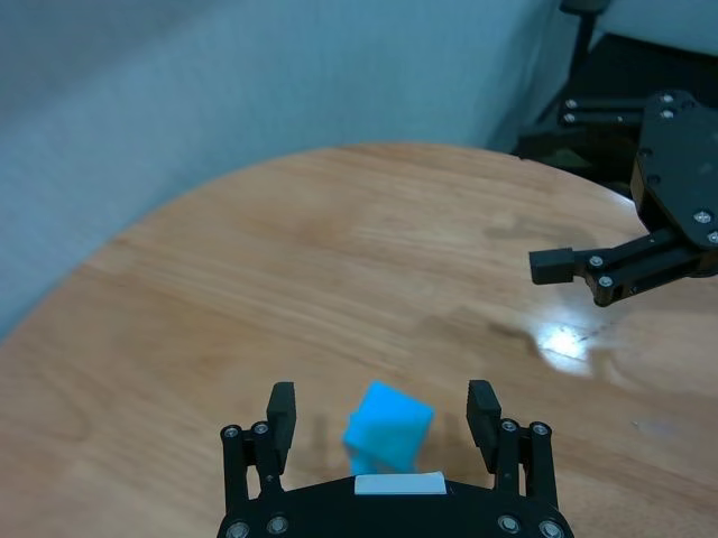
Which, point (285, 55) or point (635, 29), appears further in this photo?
point (635, 29)

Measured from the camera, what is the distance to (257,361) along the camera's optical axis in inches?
11.91

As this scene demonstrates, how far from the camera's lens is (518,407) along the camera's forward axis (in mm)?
272

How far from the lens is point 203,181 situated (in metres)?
0.43

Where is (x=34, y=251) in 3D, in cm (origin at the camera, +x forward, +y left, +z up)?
(32.9, 24.1, 1.7)

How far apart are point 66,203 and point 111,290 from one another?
0.07m

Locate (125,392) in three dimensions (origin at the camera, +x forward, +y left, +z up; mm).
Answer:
(297, 155, -81)

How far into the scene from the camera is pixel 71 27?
0.28m

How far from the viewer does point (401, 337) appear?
0.998 feet

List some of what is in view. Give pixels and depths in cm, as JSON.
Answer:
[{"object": "top blue block", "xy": [389, 424], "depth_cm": 18.5}]

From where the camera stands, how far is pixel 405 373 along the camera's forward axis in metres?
0.29

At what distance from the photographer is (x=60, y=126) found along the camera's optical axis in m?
0.30

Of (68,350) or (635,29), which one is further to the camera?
(635,29)

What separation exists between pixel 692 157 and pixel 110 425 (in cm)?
35.2

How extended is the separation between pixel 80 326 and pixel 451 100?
74.2 centimetres

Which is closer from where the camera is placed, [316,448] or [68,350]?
[316,448]

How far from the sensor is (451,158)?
39.9 centimetres

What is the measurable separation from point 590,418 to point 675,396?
0.184 feet
